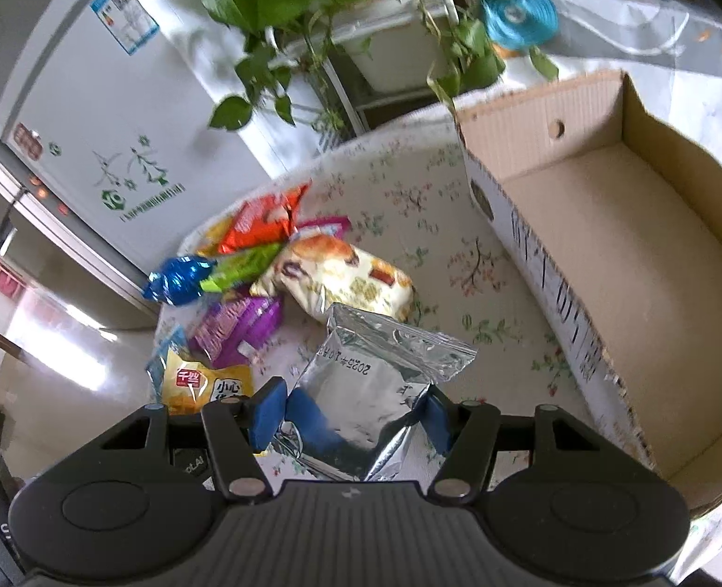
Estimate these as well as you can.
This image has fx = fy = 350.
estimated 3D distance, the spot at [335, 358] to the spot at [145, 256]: 75.0 centimetres
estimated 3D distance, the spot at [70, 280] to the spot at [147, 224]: 42.9 centimetres
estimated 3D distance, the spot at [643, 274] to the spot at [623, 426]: 12.8 centimetres
